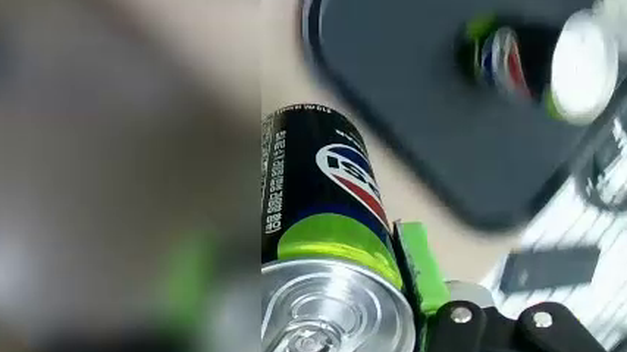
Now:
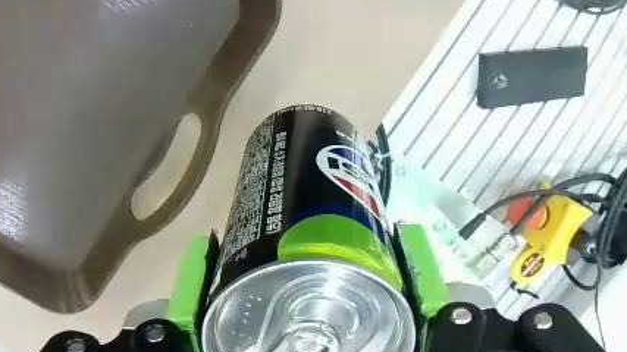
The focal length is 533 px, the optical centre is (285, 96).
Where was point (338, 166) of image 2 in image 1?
on the gripper
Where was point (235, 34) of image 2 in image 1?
hidden
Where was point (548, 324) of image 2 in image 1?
on the gripper
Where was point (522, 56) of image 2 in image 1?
[544, 253]
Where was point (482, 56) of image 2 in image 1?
[510, 254]
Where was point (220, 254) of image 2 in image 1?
on the gripper
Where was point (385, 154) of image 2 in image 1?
hidden
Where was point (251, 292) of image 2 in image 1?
moved
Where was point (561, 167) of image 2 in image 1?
hidden
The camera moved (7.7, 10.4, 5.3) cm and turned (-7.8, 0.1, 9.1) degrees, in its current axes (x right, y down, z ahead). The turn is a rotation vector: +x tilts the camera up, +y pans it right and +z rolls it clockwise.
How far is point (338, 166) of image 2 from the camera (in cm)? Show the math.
Match in image 1: it moves with the camera, so can't triangulate
Depth by eye ~ 14.8 cm
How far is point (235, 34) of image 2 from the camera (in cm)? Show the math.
Match in image 1: hidden, so can't triangulate
Depth by eye ~ 34.0 cm
